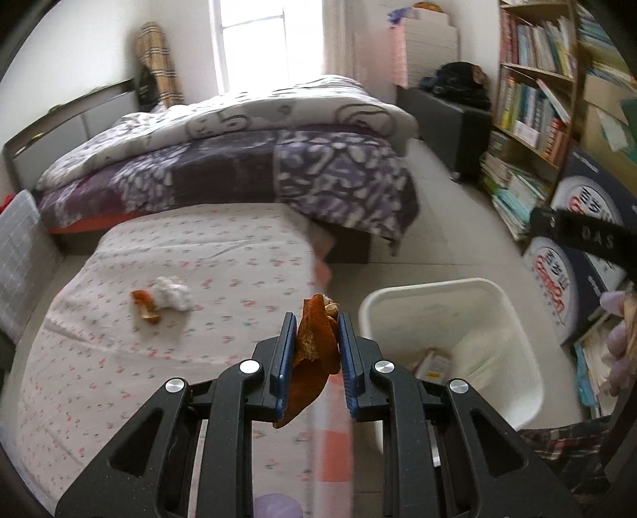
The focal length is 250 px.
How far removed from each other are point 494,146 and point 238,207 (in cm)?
107.5

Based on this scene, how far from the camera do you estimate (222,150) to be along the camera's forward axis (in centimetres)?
49.4

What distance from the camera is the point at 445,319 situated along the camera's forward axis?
0.35 metres

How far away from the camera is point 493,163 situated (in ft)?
2.72

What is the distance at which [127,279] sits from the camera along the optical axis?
340 mm

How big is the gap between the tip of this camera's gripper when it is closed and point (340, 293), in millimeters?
516

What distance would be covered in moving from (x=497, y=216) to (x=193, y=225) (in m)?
1.13

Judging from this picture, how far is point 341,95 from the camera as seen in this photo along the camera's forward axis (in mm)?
519

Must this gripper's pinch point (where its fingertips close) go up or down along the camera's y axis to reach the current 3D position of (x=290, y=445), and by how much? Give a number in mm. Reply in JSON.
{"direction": "down", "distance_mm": 137}

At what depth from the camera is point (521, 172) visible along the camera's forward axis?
694 millimetres

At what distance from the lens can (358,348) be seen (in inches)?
3.57

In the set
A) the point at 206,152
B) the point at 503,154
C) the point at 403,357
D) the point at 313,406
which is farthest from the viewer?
the point at 503,154

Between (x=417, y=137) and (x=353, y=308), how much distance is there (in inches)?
60.37

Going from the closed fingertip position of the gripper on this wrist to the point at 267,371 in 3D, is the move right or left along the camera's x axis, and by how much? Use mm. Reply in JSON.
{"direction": "left", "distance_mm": 17}

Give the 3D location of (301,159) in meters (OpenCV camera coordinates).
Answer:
(-0.035, -0.202, 0.462)

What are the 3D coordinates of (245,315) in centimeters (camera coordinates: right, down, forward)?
(-9.1, 6.8, 28.9)

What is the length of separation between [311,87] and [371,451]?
1.57m

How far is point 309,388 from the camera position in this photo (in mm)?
107

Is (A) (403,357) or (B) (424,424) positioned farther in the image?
(A) (403,357)

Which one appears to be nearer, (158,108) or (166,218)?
(166,218)

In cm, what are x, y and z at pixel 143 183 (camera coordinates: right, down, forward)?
(-47.0, -20.8, 51.2)

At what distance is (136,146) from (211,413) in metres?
0.93

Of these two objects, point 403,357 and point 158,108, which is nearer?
point 403,357

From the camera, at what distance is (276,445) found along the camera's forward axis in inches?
7.12

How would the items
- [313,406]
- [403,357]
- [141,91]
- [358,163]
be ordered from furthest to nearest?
[141,91], [358,163], [403,357], [313,406]

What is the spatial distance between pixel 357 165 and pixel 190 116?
57.1cm

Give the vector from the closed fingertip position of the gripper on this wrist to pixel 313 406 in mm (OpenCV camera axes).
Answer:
(-5, 107, 79)
